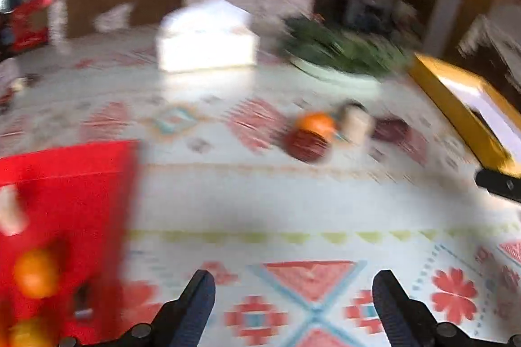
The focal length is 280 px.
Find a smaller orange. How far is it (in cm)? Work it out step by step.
Position in the image: (321, 124)
Edge pixels: (300, 117), (336, 130)
Size in pixels = √((336 − 300)² + (130 − 117)²) = 38 px
Actual size ≈ 3.7 cm
Distance from the camera = focal length × actual size ÷ size in pixels = 280 × 3.7 ÷ 38 = 27.3 cm
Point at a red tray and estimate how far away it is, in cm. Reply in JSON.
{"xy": [74, 193], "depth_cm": 18.9}
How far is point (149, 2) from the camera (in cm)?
60.3
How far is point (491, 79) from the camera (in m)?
1.234
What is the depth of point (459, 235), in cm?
23.7
